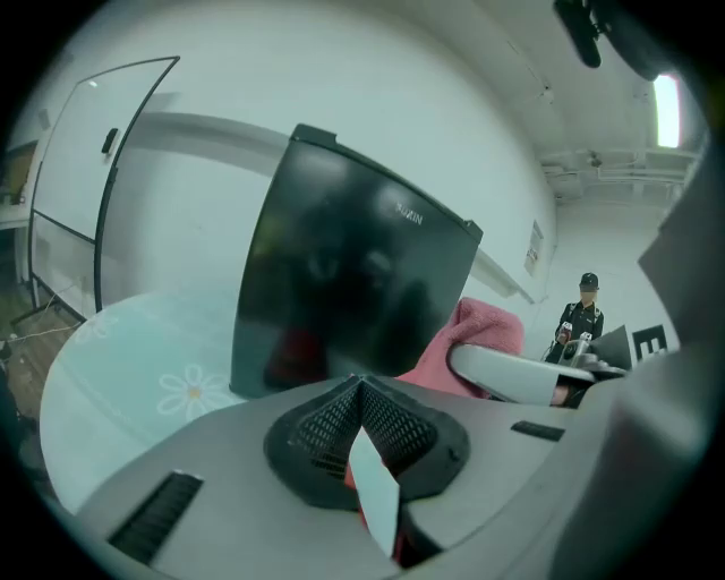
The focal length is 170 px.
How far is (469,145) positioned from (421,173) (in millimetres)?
516

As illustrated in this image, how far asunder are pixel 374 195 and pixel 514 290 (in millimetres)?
2183

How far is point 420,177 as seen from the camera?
0.758m

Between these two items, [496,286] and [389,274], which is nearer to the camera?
[389,274]

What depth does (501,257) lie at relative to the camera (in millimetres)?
1161

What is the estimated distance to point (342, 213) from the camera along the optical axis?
22.7 centimetres

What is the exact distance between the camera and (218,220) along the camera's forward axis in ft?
2.072

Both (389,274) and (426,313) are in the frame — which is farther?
(426,313)

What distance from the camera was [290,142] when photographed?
185 millimetres

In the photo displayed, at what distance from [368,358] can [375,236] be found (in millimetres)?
217

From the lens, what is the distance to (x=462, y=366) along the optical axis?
0.102 metres

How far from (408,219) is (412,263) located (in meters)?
0.073

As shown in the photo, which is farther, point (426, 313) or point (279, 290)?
point (426, 313)

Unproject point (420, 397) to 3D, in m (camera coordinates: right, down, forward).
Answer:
(0.030, 0.054, 0.076)

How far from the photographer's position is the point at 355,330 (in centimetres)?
28.2

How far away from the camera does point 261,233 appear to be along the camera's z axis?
209 mm

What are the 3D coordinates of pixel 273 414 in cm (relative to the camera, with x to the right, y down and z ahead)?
(-3.8, 5.3, 5.9)

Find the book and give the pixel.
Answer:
(375, 499)
